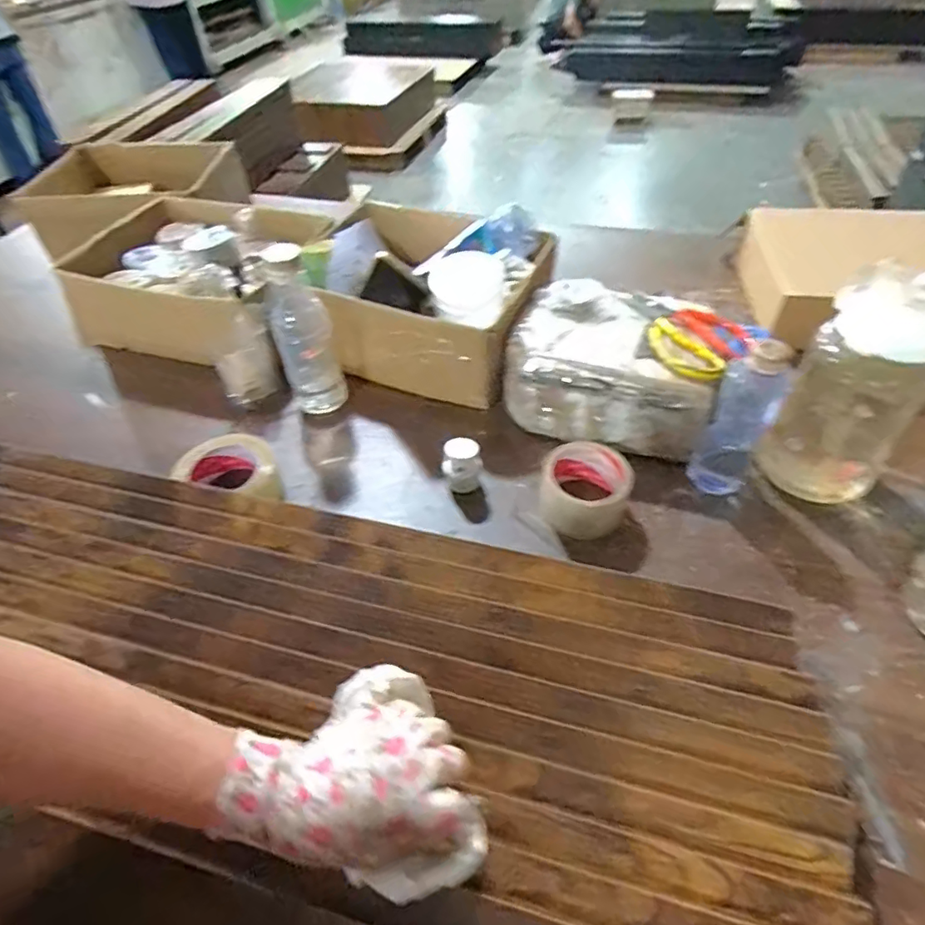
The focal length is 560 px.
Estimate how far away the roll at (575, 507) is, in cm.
60.6
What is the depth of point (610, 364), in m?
0.626
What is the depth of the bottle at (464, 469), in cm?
63.3
